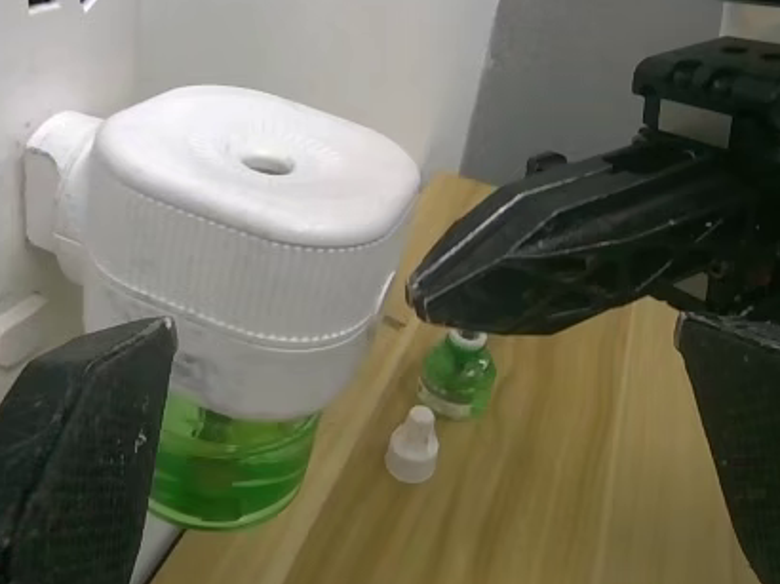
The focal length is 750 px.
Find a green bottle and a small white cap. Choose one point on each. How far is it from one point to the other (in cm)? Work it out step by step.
Green bottle: at (459, 369), depth: about 42.2 cm
Small white cap: at (413, 442), depth: about 38.8 cm
Difference in the image plane: about 4.3 cm
Depth difference = 42.2 - 38.8 = 3.4 cm
Straight-line distance = sqrt(difference in the image plane^2 + depth difference^2) = sqrt(4.3^2 + 3.4^2) = 5.5 cm
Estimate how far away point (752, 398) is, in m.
0.084
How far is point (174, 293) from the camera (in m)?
0.135
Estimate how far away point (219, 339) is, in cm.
13.8
